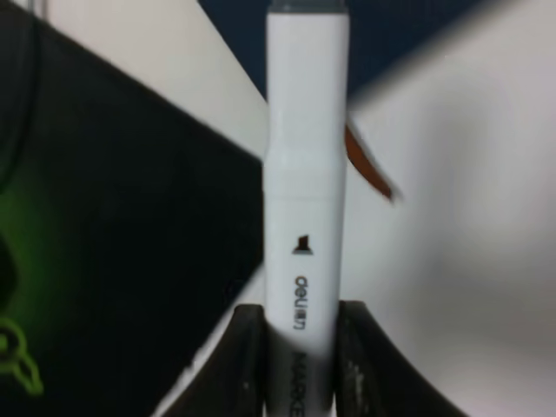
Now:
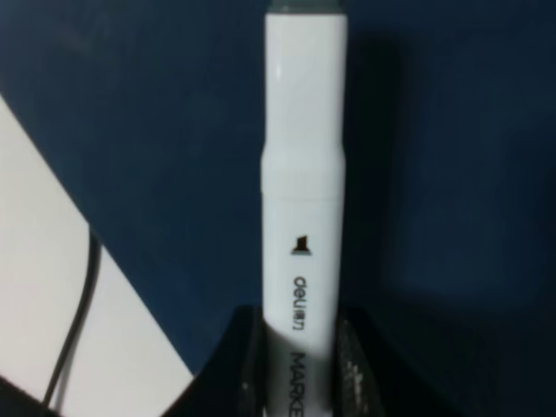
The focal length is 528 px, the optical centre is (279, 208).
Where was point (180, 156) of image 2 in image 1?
out of view
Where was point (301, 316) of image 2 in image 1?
moved
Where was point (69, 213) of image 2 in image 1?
out of view
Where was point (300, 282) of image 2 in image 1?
moved
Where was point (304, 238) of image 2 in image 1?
moved
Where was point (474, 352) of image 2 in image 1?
out of view
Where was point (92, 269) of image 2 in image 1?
out of view
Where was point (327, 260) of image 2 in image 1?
moved
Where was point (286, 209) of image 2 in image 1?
moved
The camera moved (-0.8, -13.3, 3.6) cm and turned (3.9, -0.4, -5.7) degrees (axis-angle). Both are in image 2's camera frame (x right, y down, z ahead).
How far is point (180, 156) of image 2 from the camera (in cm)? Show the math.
In image 1: out of view, so can't triangulate
Depth ≈ 13.6 cm
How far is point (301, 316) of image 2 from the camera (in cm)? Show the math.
In image 1: it moved, so can't triangulate
Depth ≈ 10.1 cm
